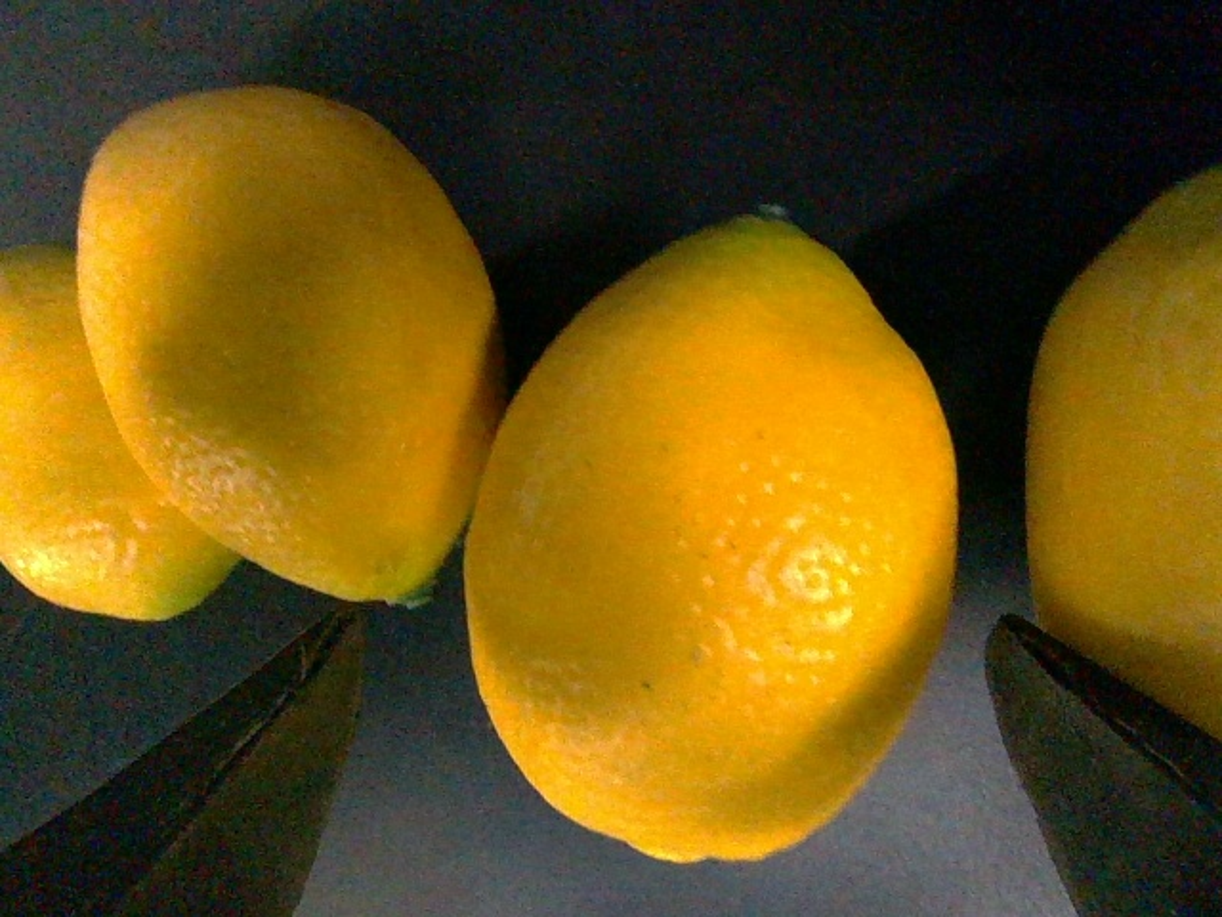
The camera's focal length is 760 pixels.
[request] Any idea how wide the lemon is? In centimetres, please.
[reply] around 5.9 centimetres
[request] Estimate the distance between the camera and the lemon. In centimetres, please.
[reply] around 8.0 centimetres
